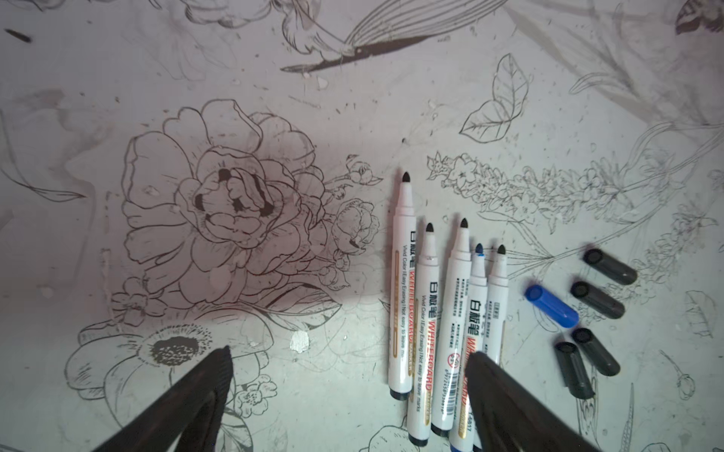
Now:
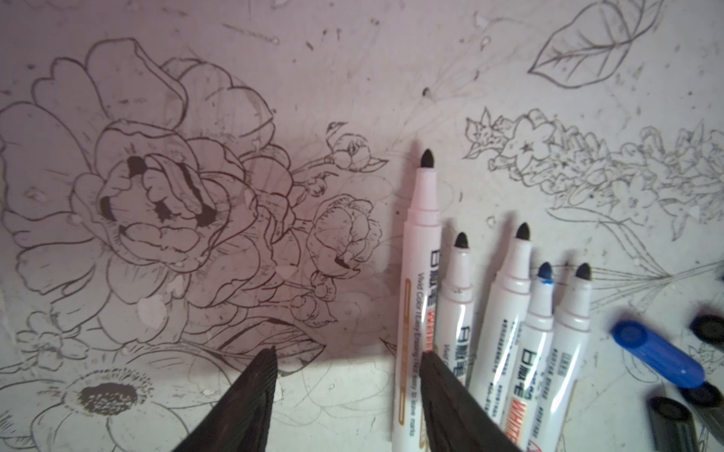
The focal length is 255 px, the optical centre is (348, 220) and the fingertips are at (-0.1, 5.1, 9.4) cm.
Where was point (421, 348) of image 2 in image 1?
[407, 297]
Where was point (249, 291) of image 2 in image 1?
[291, 263]
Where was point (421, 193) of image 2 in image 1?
[403, 197]
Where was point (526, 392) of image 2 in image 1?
[475, 330]
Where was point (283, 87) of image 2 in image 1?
[321, 132]
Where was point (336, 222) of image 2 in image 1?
[351, 216]
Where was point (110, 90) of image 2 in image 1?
[214, 128]
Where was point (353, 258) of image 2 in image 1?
[361, 240]
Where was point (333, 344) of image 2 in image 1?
[347, 304]
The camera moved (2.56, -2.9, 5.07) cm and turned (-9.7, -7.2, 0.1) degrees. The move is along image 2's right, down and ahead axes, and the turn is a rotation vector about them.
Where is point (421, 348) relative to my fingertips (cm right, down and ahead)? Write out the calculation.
Match in image 1: (407, 297)
Lens distortion: small
Corrected for the turn = (407, 297) rotated by (9.7, 7.2, -0.1) degrees = (439, 254)
Disparity in y = 254 - 348 = -94 px
Pixels from centre = 254 - 220 = 34 px
Depth = (focal length * move down - pixels from centre * move ahead) / disparity = (255 * (-2.9) - 34 * 5.07) / (-94) = (-739.5 - 172.38) / (-94) = -911.88 / (-94) = 9.7 cm
Right of the camera ≈ 2.8 cm
Down from the camera ≈ 4.6 cm
From the fingertips = (right, down, depth) - fingertips = (2.8, 4.6, 9.7) - (-0.1, 5.1, 9.4) = (2.9, -0.5, 0.3) cm
Between the fingers? maybe
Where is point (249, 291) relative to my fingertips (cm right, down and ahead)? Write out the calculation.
Match in image 1: (291, 263)
Lens distortion: small
Corrected for the turn = (291, 263) rotated by (9.7, 7.2, -0.1) degrees = (325, 219)
Disparity in x = 325 - 249 = 76 px
Pixels from centre = 325 - 348 = -23 px
Depth = (focal length * move right - pixels from centre * move ahead) / disparity = (255 * 2.56 - (-23) * 5.07) / 76 = (652.8 - (-116.61)) / 76 = 769.41 / 76 = 10.1 cm
Right of the camera ≈ -3.9 cm
Down from the camera ≈ 2.6 cm
From the fingertips = (right, down, depth) - fingertips = (-3.9, 2.6, 10.1) - (-0.1, 5.1, 9.4) = (-3.8, -2.5, 0.7) cm
Between the fingers? no
